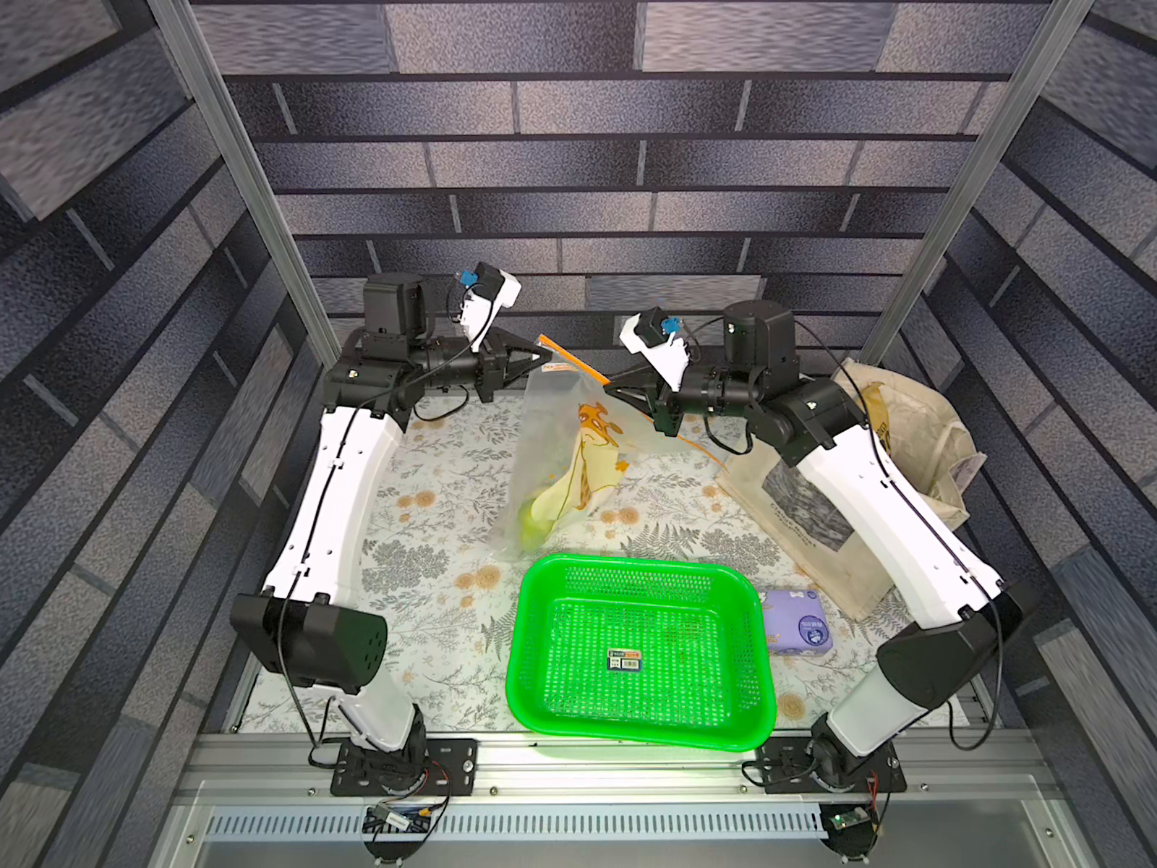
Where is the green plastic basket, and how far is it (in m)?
(672, 649), 0.862 m
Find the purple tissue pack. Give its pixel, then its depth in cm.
(797, 620), 82.8 cm
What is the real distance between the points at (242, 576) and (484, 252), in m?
0.713
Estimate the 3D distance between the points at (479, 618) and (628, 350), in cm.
56.2
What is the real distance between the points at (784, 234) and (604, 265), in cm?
34.2
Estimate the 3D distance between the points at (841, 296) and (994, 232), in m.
0.270
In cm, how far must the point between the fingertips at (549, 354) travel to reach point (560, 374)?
3.1
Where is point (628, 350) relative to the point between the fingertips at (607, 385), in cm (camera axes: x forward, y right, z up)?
-9.6, 1.8, 2.8
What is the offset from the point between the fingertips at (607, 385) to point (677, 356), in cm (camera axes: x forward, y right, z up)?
-10.1, 7.1, 2.0
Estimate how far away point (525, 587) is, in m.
0.827
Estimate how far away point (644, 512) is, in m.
1.034
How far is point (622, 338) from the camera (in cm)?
57.4
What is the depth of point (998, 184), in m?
0.840
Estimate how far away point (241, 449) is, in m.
0.869
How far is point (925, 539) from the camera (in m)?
0.452
